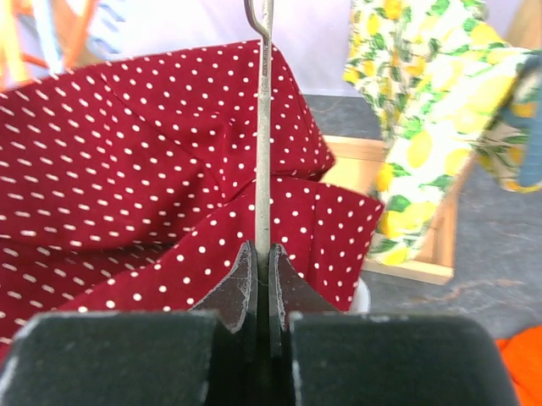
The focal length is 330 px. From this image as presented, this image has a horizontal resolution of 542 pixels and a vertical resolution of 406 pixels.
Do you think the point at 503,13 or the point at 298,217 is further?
the point at 503,13

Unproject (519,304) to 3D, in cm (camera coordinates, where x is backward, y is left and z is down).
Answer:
(-49.9, -38.1, 15.5)

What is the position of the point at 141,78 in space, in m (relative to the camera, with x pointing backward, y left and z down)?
(-0.235, 0.091, -0.090)

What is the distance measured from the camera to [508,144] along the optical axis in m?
0.225

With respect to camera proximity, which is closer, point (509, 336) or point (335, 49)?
point (509, 336)

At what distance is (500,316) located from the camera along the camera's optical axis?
497mm

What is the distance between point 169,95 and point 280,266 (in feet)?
0.579

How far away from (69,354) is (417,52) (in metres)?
0.310

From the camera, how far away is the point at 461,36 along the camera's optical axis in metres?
0.225

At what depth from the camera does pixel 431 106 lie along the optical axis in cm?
22.5

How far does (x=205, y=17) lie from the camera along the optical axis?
0.687 metres

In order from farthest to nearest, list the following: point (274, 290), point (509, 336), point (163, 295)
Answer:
point (509, 336) > point (163, 295) > point (274, 290)

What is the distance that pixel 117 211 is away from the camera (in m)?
0.213

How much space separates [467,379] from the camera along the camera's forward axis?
0.030 meters

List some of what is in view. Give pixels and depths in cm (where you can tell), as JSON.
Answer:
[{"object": "skirt", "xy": [126, 145], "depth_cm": 22.4}, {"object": "grey wire hanger", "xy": [264, 127]}]

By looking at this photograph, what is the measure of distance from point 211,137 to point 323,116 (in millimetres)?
554

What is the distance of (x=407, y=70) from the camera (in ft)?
0.971

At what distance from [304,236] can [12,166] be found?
7.28 inches
